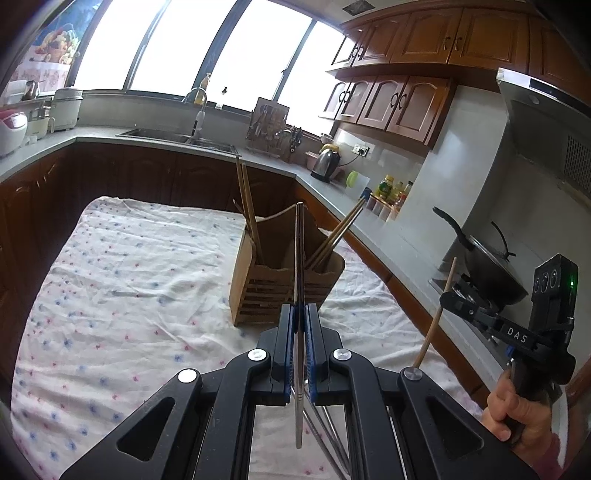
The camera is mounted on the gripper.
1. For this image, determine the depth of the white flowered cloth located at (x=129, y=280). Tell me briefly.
That's 0.310m.
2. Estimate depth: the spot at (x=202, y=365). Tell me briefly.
Maybe 0.259m.
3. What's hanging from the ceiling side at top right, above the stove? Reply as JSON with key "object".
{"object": "range hood"}
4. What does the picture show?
A gripper holds a thin metal stick over a cloth-covered table with a wooden utensil holder, in a kitchen with dark wooden cabinets.
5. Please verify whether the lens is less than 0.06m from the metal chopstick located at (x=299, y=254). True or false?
false
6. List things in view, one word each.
Cabinets, windows, sink, faucet, kettle, wok, tablecloth, chopsticks, gripper, hand
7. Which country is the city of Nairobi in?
Nairobi is in Kenya.
